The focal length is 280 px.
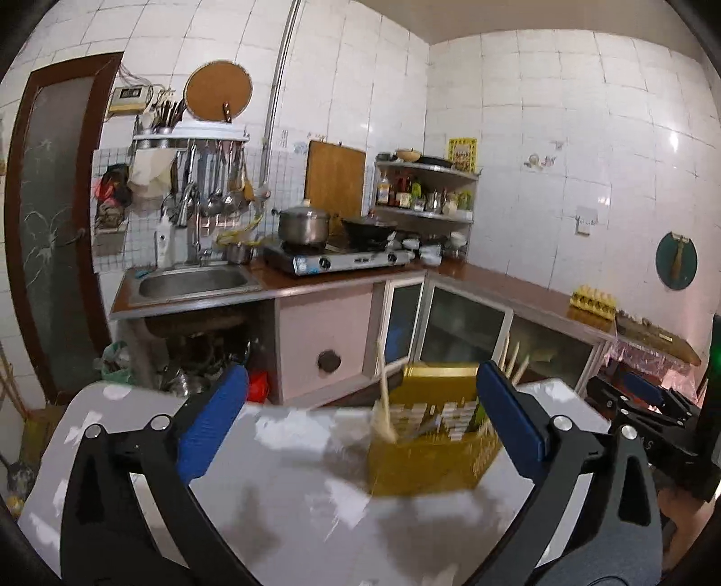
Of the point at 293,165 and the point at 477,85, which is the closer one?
the point at 293,165

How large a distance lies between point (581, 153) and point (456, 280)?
1211 millimetres

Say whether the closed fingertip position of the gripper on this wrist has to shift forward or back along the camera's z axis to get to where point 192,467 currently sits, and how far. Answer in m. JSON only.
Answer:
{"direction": "back", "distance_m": 0.072}

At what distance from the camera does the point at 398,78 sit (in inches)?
67.84

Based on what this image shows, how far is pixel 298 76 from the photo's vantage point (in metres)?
1.268

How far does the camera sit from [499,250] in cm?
177.2

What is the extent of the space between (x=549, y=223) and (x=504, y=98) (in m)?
0.980

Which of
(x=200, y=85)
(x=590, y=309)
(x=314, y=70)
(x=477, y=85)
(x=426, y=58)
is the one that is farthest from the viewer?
(x=426, y=58)

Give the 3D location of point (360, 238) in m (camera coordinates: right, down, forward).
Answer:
(0.002, -0.263, 1.485)

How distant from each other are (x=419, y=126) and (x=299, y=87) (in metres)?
1.126

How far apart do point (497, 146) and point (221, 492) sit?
7.203 ft

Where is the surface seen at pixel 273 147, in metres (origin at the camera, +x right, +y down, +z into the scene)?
(-0.477, -0.768, 1.347)

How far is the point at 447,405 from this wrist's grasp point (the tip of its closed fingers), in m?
0.256

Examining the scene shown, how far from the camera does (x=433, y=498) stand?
0.285 metres

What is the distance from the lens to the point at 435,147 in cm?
202.3

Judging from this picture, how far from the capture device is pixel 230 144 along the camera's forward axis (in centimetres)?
115.4

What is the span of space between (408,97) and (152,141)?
1.871 meters

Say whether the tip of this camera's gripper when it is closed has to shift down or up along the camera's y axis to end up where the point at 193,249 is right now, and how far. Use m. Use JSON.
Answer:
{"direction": "up", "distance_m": 0.224}

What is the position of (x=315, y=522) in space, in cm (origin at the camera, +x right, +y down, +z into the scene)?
(-5.3, 27.8, 23.8)

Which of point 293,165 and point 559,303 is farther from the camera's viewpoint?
point 293,165

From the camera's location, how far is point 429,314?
1.613 m

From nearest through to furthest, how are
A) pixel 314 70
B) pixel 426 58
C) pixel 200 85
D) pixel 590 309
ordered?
pixel 200 85 → pixel 590 309 → pixel 314 70 → pixel 426 58

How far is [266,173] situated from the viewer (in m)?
1.347

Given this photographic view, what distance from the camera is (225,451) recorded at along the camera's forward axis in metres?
0.313

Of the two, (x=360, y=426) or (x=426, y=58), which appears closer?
(x=360, y=426)

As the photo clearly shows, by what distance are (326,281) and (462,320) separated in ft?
2.647

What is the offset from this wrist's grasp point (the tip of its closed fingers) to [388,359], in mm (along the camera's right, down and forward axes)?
(166, 394, 1485)
